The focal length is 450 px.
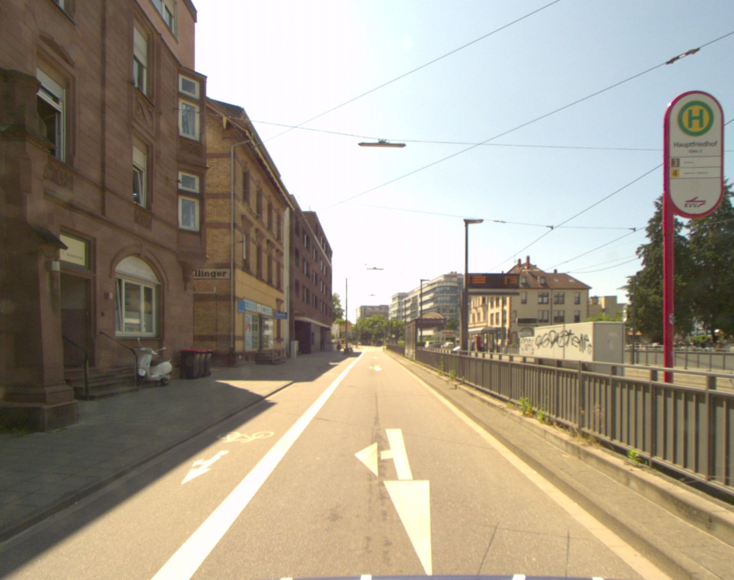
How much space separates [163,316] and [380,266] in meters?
30.7

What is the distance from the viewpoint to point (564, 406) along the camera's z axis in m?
5.88

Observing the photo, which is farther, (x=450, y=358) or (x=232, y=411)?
(x=450, y=358)

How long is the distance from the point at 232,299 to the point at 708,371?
21853 millimetres

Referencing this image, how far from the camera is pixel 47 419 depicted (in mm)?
6768

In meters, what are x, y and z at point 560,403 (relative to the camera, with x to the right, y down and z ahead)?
(2.62, 1.54, 5.96)

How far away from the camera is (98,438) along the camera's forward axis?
23.0ft

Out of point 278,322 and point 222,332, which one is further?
point 278,322

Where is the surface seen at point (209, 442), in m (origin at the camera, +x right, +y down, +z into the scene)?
(-2.65, 2.58, 7.35)

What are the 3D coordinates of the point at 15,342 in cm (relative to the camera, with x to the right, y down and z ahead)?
(-540, 83, 690)

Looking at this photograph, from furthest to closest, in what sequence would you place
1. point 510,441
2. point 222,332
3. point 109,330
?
point 222,332 → point 109,330 → point 510,441

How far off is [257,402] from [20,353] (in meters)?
5.75

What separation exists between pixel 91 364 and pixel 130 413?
3.47 m

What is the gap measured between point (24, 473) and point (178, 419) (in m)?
3.70

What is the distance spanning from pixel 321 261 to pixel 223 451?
55.7 meters

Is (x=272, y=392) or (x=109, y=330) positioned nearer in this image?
(x=109, y=330)

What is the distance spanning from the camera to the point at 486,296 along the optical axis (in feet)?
44.7

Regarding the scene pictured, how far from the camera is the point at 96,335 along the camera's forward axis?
11.6m

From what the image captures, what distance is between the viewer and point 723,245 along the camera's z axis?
42.5m

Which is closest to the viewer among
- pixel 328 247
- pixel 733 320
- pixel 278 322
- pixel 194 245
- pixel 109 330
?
pixel 109 330

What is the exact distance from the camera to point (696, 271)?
1726 inches

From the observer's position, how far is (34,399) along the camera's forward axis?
6.75m

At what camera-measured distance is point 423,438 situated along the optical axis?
7197mm
